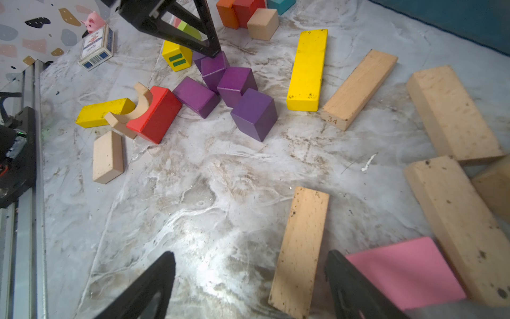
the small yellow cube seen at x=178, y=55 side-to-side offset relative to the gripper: left 102 millimetres
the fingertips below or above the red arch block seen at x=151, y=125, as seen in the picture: below
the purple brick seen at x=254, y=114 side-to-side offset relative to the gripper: right 1 millimetre
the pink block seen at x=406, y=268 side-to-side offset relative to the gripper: right 87 millimetres
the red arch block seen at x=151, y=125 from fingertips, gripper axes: left 115 millimetres; up 28 millimetres; forward 133 millimetres
